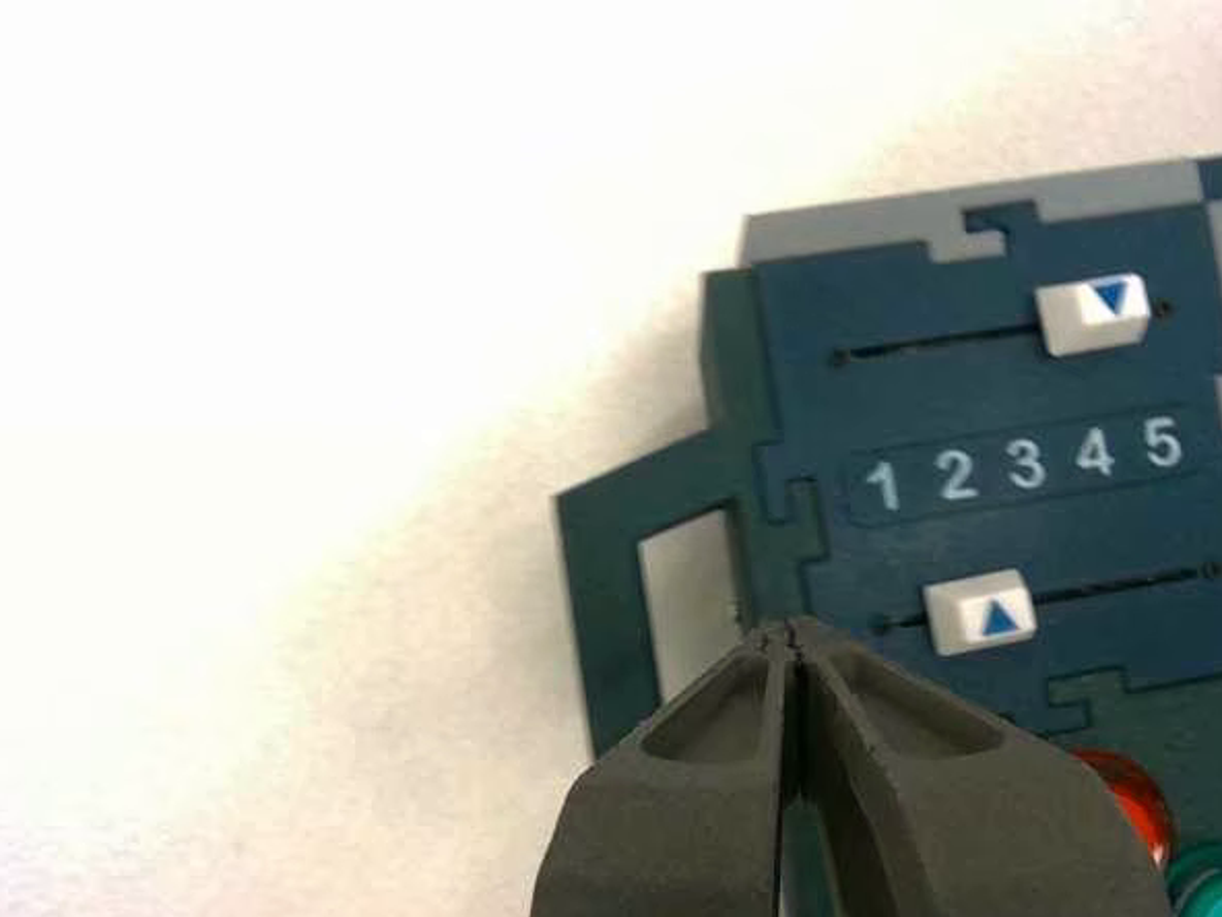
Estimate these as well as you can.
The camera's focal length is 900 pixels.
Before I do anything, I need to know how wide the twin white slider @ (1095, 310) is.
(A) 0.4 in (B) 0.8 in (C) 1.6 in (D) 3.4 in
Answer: (B)
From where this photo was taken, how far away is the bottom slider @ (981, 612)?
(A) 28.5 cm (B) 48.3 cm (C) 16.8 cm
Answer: (C)
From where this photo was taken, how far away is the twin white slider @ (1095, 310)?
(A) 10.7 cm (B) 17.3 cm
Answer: (B)
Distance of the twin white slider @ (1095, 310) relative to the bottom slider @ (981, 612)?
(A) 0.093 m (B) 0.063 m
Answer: (B)
